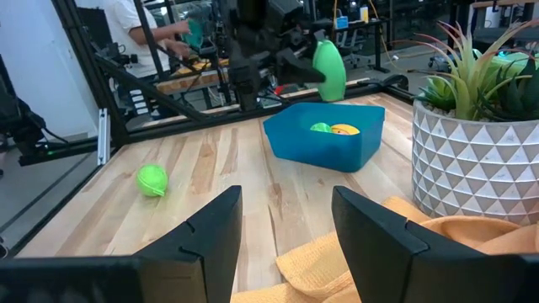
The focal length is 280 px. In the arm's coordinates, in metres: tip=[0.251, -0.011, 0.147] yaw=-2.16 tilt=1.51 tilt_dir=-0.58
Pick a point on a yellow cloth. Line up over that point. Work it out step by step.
Yellow cloth: pixel (313, 268)
Where the gripper would land: below the picture
Error right in the picture ≈ 0.005 m
Error up in the picture ≈ 0.107 m
Picture right, in the arm's axes = (cos(yaw), sin(yaw)) = (cos(-2.16), sin(-2.16)) = (-0.556, -0.831)
Picture up, in the arm's axes = (-sin(yaw), cos(yaw)) = (0.831, -0.556)
Move = error right · picture right + error up · picture up = 0.005 · (-0.556, -0.831) + 0.107 · (0.831, -0.556) = (0.086, -0.064) m
Target = tip + move = (0.251, -0.011) + (0.086, -0.064) = (0.337, -0.075) m
Length of the move = √(0.086² + (-0.064)²) = 0.107 m
Already lined up (within 0.02 m)? 0.107 ≥ 0.02, so no
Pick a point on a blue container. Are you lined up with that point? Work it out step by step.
Blue container: pixel (335, 151)
Where the gripper would land: below the picture
Error right in the picture ≈ 0.069 m
Error up in the picture ≈ 0.288 m
Picture right, in the arm's axes = (cos(yaw), sin(yaw)) = (cos(-2.16), sin(-2.16)) = (-0.556, -0.831)
Picture up, in the arm's axes = (-sin(yaw), cos(yaw)) = (0.831, -0.556)
Move = error right · picture right + error up · picture up = 0.069 · (-0.556, -0.831) + 0.288 · (0.831, -0.556) = (0.201, -0.217) m
Target = tip + move = (0.251, -0.011) + (0.201, -0.217) = (0.452, -0.228) m
Length of the move = √(0.201² + (-0.217)²) = 0.296 m
Lined up (within 0.02 m)? 0.296 ≥ 0.02, so no
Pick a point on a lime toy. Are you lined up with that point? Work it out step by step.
Lime toy: pixel (152, 178)
Where the gripper would land: below the picture
Error right in the picture ≈ -0.232 m
Error up in the picture ≈ 0.307 m
Picture right, in the arm's axes = (cos(yaw), sin(yaw)) = (cos(-2.16), sin(-2.16)) = (-0.556, -0.831)
Picture up, in the arm's axes = (-sin(yaw), cos(yaw)) = (0.831, -0.556)
Move = error right · picture right + error up · picture up = -0.232 · (-0.556, -0.831) + 0.307 · (0.831, -0.556) = (0.384, 0.022) m
Target = tip + move = (0.251, -0.011) + (0.384, 0.022) = (0.635, 0.011) m
Length of the move = √(0.384² + 0.022²) = 0.385 m
Lined up (within 0.02 m)? 0.385 ≥ 0.02, so no
